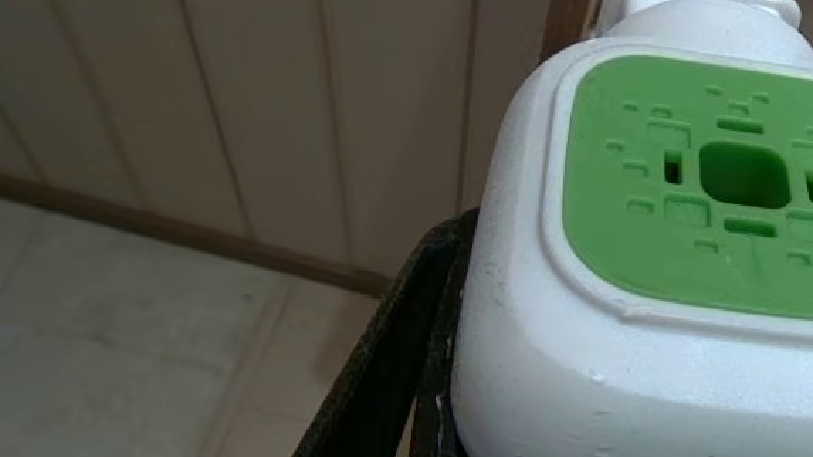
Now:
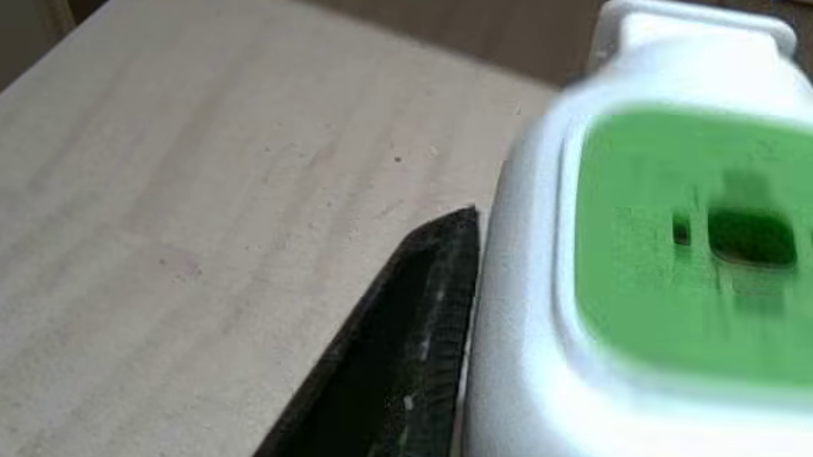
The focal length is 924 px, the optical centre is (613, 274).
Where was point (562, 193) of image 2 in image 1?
moved
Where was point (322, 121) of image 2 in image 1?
hidden
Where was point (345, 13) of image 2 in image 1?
hidden
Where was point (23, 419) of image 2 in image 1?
hidden
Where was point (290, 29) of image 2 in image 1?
hidden
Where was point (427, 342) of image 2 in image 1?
on the gripper
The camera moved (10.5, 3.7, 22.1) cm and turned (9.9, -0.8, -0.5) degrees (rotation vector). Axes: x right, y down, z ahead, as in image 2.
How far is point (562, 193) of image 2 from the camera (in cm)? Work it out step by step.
Same point in image 1: it moved, so can't triangulate
Estimated depth ≈ 8.5 cm
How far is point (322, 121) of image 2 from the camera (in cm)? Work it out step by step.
Same point in image 1: hidden, so can't triangulate
Estimated depth ≈ 19.6 cm
